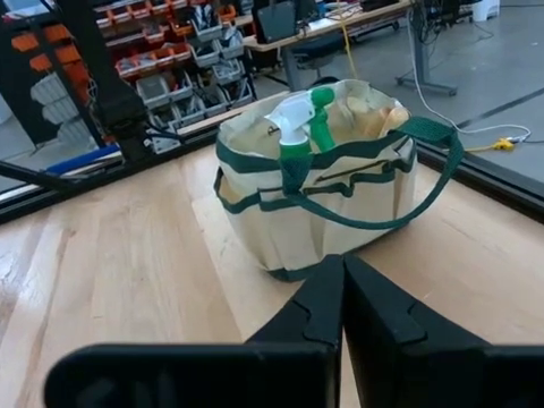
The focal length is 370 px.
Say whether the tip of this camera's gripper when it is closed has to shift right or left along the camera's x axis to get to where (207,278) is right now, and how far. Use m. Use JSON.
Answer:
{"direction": "left", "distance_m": 0.090}

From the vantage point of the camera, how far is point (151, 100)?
7.245 feet

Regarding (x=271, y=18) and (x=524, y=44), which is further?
(x=524, y=44)

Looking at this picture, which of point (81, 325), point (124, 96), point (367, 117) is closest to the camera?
point (367, 117)

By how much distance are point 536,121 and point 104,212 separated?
252.9 centimetres

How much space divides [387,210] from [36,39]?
2.706 metres

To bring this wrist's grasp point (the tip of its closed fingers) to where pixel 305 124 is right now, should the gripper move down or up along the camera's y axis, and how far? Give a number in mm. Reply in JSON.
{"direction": "up", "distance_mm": 90}

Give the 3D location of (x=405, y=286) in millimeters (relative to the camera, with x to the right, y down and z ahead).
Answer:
(121, 75, 322)

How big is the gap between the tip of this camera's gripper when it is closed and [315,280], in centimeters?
2.6

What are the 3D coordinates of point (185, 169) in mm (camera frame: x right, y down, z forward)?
(-157, -63, 689)

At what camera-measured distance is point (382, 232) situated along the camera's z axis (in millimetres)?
363

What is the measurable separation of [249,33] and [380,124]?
90.78 inches

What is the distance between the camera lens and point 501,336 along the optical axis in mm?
256

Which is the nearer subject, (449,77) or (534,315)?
(534,315)

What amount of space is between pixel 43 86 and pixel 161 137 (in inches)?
87.09

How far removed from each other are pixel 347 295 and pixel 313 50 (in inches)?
126.90

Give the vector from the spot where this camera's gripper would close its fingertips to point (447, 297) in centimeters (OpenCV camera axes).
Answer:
(12.9, 6.0, 19.1)

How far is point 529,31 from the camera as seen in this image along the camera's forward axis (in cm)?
369.7

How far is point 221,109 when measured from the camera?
233.0 cm

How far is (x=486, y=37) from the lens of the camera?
3894 millimetres

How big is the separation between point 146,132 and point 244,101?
1718mm

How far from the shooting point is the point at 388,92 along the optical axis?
126.10 inches

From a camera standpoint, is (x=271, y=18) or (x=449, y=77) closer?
(x=271, y=18)

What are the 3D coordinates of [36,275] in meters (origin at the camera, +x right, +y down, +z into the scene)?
(-0.313, 0.097, 0.513)

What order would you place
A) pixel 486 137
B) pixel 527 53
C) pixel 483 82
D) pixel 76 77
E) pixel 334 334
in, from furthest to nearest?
pixel 527 53 > pixel 483 82 > pixel 76 77 > pixel 486 137 > pixel 334 334

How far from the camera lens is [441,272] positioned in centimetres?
32.2

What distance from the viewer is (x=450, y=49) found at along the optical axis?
387.0 cm
